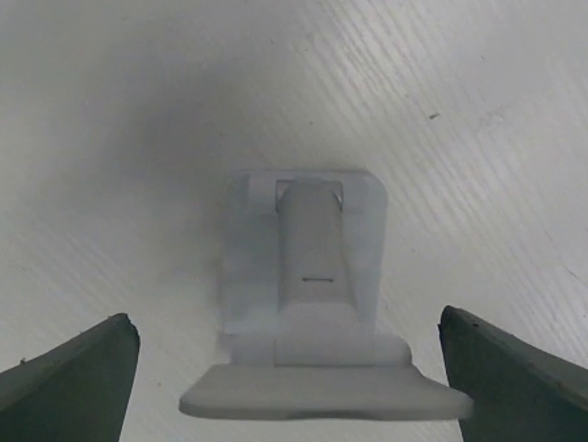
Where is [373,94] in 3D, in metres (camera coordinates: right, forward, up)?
(0.030, 0.202, 0.048)

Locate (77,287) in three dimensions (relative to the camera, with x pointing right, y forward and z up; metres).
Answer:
(-0.094, 0.222, -0.029)

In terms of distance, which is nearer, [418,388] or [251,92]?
[418,388]

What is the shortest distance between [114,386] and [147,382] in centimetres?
11.6

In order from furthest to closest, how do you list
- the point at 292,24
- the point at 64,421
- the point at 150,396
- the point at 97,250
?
1. the point at 150,396
2. the point at 97,250
3. the point at 292,24
4. the point at 64,421

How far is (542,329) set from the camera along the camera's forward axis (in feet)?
0.763

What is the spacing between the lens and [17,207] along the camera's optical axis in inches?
8.32

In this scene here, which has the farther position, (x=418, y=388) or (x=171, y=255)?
(x=171, y=255)

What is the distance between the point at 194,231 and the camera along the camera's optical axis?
21.6 centimetres

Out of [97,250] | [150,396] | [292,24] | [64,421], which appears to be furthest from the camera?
[150,396]

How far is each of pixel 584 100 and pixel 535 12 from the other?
0.039m

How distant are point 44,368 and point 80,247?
12.6 cm

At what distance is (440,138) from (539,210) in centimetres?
5.4

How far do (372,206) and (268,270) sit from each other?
51 millimetres

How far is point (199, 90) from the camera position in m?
0.200

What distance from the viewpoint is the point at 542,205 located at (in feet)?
0.707

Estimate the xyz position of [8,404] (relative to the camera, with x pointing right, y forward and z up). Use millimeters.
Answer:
(-46, 82, -30)

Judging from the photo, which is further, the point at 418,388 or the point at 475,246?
the point at 475,246

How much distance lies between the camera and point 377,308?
0.746 ft

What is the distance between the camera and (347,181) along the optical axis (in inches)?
8.29

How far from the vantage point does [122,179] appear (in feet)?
0.686

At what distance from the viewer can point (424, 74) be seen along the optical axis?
0.200 m
